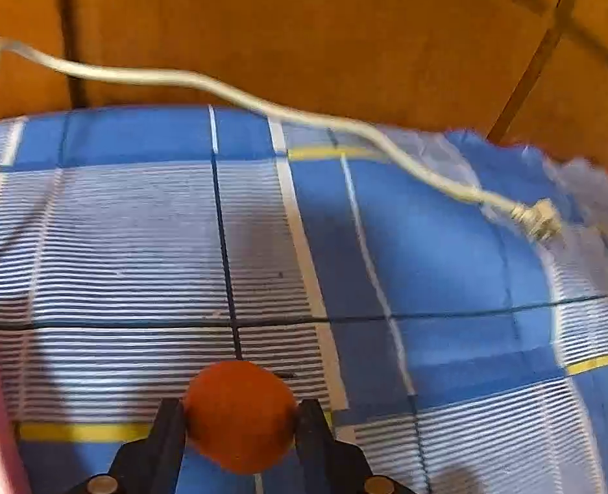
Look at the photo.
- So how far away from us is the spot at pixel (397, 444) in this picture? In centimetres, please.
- approximately 15.7 cm
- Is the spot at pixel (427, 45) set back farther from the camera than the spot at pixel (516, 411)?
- yes
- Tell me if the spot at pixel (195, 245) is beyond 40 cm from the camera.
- no
